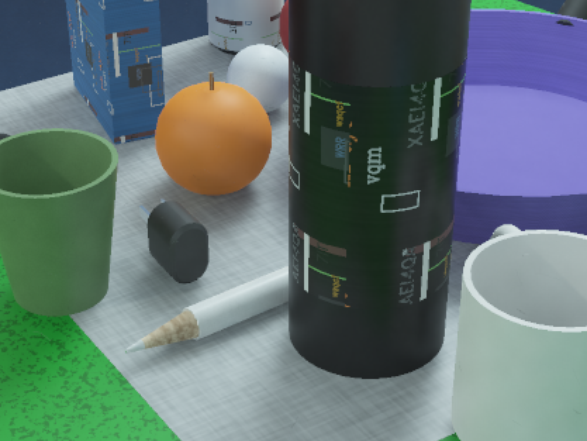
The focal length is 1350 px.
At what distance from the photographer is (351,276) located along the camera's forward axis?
60.3 cm

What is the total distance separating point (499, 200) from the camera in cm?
69.1

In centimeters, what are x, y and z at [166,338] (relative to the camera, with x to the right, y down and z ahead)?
(-6.1, 5.7, 64.2)

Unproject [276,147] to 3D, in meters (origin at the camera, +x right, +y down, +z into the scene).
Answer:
(-0.010, -0.045, 0.826)

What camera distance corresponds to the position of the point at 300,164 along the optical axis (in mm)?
592

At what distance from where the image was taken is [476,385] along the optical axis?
1.869 feet

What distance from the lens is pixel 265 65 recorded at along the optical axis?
83.8cm

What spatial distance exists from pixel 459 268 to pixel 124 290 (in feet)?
0.576

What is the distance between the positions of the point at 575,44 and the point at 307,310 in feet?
1.105

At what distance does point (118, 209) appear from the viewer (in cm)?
76.3

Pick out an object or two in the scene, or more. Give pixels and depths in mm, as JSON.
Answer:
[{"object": "mug", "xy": [539, 371], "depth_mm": 546}, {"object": "marker", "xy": [221, 310], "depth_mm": 654}, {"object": "ball", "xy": [261, 75], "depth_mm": 836}, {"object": "cup", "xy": [57, 227], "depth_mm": 638}]

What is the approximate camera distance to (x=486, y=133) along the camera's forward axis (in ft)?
2.728

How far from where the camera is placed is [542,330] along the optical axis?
1.756 feet
